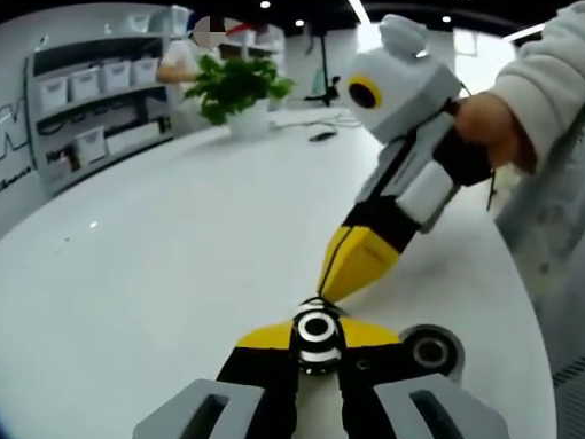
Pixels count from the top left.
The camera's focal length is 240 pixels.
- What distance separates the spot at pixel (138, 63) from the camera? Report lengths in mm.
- From the viewpoint of this photo, the spot at pixel (138, 63) is 1502 millimetres away.
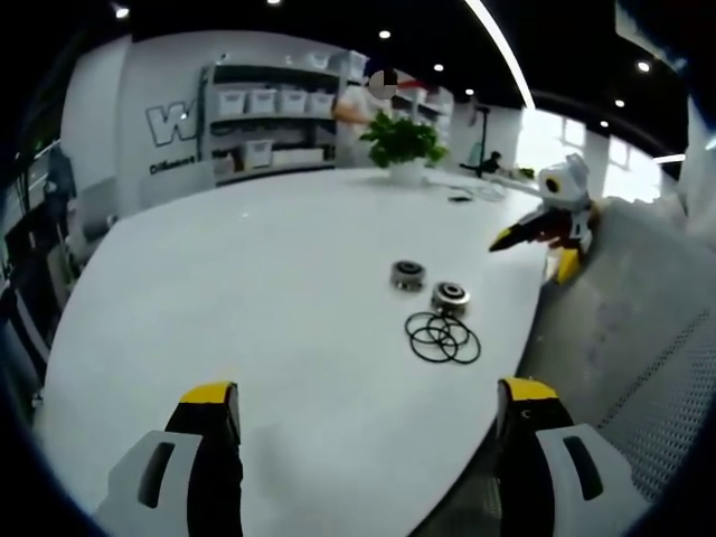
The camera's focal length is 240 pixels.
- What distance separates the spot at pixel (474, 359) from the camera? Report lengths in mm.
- From the viewpoint of this photo, the spot at pixel (474, 359) is 186 millimetres away.
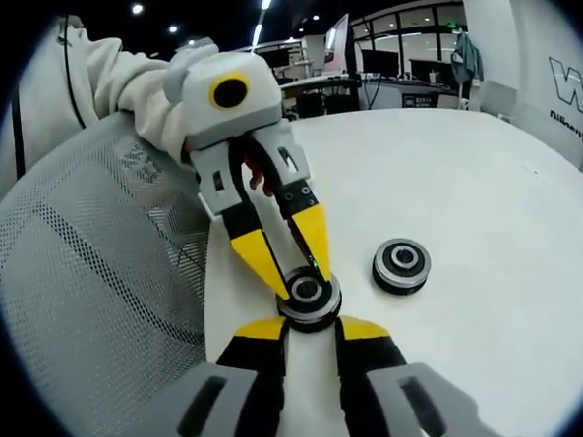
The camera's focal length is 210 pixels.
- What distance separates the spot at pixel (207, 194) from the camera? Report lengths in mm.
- From the viewpoint of this photo, the spot at pixel (207, 194) is 138 millimetres away.
